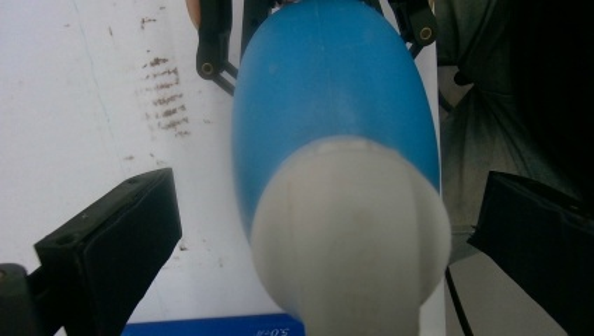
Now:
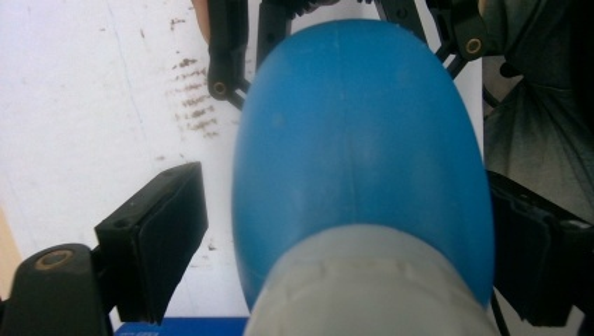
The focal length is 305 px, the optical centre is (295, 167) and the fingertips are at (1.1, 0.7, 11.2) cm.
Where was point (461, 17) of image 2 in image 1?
[415, 8]
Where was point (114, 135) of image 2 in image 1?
[78, 134]
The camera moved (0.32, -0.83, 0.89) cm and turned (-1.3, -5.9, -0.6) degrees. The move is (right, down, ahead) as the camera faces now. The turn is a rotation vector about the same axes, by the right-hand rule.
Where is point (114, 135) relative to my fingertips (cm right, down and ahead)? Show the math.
In image 1: (78, 134)
Lens distortion: small
Corrected for the turn = (78, 134) rotated by (1.3, 5.9, 0.6) degrees = (122, 127)
Shift in x = 122 - 114 = 8 px, too small to triangulate
Depth ≈ 29.8 cm
Right of the camera ≈ -18.0 cm
Down from the camera ≈ -3.2 cm
Offset = (right, down, depth) - fingertips = (-18.0, -3.2, 29.8) - (1.1, 0.7, 11.2) = (-19.1, -3.9, 18.6) cm
Is that point where the fingertips would close? no
